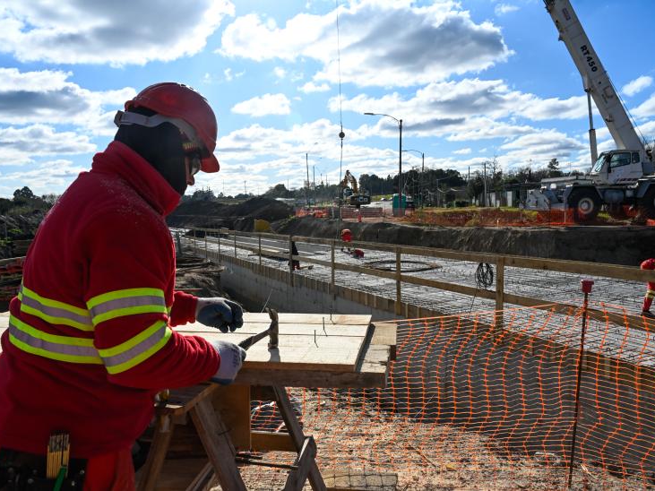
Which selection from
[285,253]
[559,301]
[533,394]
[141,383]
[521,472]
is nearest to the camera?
[141,383]

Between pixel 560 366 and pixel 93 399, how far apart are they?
5.36 meters

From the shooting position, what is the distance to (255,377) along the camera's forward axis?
6.87 ft

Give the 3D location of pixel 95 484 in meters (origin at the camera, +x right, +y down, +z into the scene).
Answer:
(-0.74, 0.77, 1.53)

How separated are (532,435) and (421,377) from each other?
1.75 meters

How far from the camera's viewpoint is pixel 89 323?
146 cm

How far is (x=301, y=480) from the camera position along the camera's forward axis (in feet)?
7.98

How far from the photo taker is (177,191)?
5.71ft

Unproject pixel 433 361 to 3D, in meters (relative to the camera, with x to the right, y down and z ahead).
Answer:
(1.50, 1.65, 6.91)

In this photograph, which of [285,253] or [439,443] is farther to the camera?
[285,253]

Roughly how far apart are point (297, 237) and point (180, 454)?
33.5ft

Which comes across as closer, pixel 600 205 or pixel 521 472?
pixel 521 472

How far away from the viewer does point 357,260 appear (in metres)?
16.2

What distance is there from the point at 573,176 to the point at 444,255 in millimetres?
19466

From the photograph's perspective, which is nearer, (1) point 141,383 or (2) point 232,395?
(1) point 141,383

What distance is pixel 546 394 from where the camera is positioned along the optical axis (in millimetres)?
5548

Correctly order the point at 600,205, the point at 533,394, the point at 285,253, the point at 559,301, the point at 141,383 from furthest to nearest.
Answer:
the point at 600,205, the point at 285,253, the point at 559,301, the point at 533,394, the point at 141,383

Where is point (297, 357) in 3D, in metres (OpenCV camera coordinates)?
(-0.13, 0.49, 2.08)

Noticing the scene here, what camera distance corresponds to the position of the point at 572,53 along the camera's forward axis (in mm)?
21632

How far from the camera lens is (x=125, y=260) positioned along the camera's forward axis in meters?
1.36

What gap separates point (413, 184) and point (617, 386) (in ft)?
184

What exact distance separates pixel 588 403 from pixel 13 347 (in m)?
5.45

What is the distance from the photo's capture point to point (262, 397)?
2.69 metres
